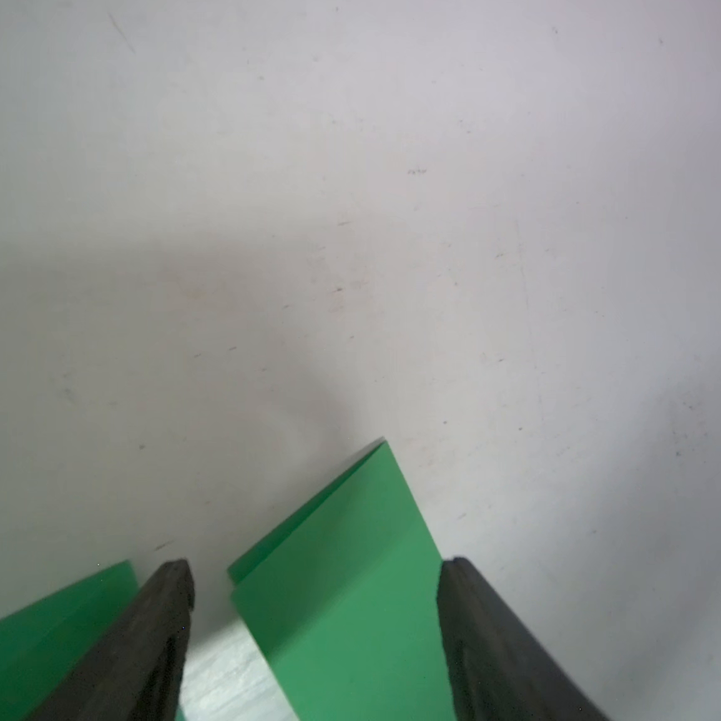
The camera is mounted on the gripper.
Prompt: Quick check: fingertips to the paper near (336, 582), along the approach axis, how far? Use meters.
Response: Something like 0.018 m.

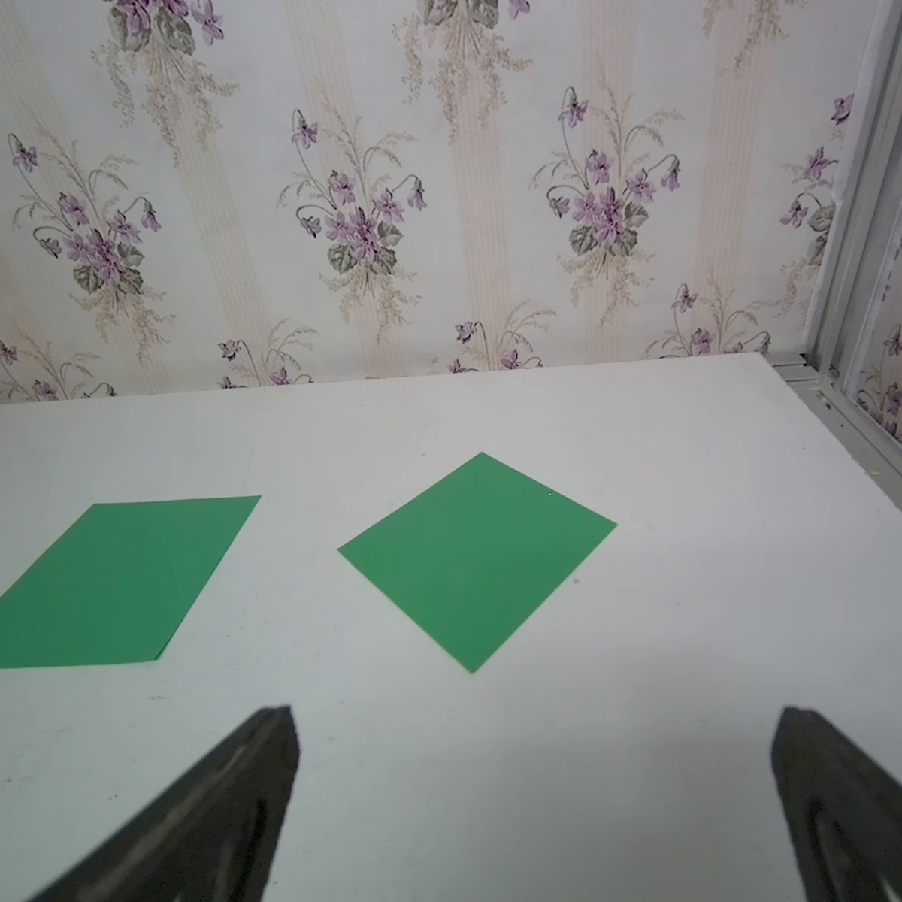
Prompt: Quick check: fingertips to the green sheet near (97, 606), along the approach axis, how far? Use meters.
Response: Something like 0.152 m.

